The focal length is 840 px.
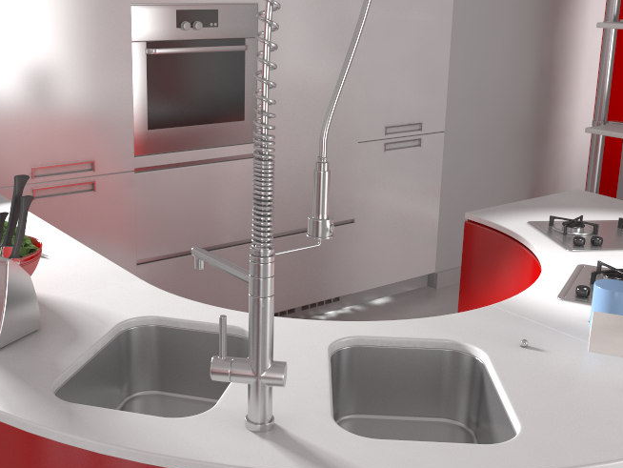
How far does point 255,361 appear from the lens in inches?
53.9

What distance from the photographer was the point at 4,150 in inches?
117

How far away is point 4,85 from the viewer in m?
2.92

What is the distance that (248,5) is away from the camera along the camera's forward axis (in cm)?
349

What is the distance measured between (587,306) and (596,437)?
0.62m

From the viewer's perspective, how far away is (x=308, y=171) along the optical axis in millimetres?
3915

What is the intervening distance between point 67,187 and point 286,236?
113cm

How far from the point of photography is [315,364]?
1656mm

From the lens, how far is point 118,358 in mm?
1812

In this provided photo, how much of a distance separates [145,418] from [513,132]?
3.76m

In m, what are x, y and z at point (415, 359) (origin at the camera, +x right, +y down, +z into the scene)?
(0.22, 0.26, 1.81)

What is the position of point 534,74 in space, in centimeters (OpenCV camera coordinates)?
(124, -89, 479)

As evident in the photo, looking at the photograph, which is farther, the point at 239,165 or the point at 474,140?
the point at 474,140

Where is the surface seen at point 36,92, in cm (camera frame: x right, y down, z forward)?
(-100, -51, 300)

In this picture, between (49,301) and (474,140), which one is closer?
(49,301)

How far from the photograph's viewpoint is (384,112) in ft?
13.6

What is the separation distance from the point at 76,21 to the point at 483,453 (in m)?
2.31

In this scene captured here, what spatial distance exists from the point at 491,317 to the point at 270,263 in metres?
0.77

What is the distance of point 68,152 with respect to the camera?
10.3 feet

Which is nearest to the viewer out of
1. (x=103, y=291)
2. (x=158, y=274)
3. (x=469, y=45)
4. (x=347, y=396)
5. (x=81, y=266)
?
(x=347, y=396)

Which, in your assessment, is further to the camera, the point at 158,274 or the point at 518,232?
the point at 158,274

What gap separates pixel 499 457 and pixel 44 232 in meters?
1.56

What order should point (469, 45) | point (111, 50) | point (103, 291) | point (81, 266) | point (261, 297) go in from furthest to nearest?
point (469, 45), point (111, 50), point (81, 266), point (103, 291), point (261, 297)
